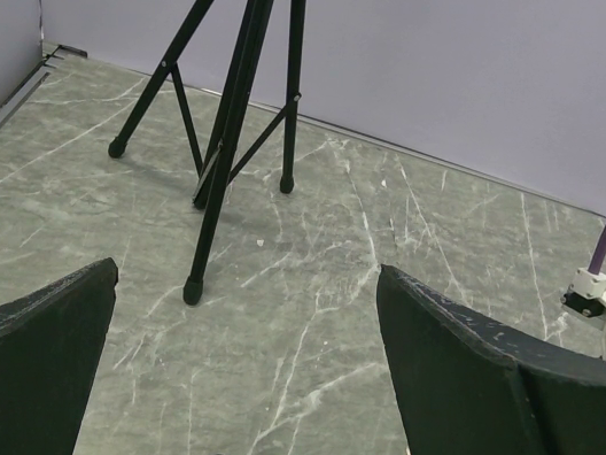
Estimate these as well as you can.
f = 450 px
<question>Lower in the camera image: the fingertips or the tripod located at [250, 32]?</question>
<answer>the fingertips</answer>
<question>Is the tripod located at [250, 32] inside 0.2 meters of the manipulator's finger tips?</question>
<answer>no</answer>
